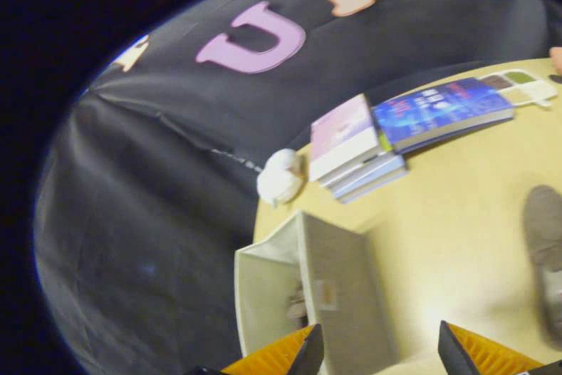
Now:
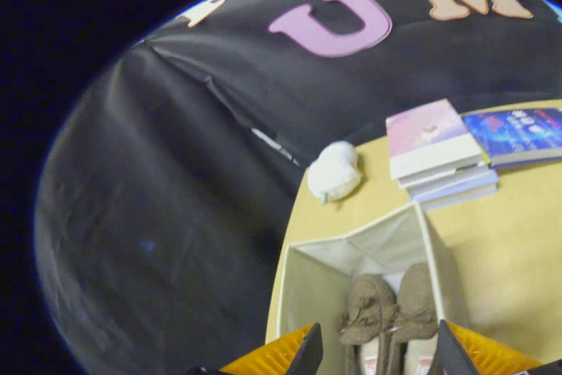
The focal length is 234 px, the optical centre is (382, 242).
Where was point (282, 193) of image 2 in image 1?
[251, 202]
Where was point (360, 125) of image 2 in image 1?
[301, 128]
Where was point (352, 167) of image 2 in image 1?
[291, 172]
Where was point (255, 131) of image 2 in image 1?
[215, 151]
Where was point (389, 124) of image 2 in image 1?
[315, 127]
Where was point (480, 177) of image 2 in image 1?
[387, 164]
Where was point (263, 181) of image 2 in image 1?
[232, 194]
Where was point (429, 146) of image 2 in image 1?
[339, 146]
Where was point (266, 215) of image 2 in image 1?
[239, 223]
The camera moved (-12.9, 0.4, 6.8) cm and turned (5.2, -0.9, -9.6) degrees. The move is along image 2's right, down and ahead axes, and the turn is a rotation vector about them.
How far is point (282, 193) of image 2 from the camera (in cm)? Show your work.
In image 1: (251, 202)
Lens distortion: too large to triangulate
Estimated depth ≈ 80.3 cm
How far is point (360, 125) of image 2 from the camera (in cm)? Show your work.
In image 1: (301, 128)
Lens distortion: too large to triangulate
Estimated depth ≈ 70.8 cm
